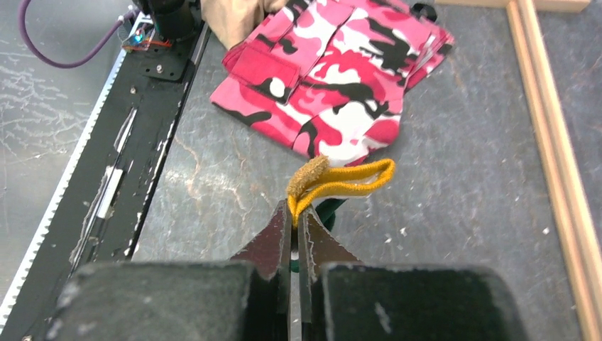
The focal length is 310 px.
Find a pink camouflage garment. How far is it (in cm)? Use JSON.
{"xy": [324, 67], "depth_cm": 46.5}
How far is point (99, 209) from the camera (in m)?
0.42
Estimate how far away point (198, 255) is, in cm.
40.3
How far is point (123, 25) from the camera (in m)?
0.52
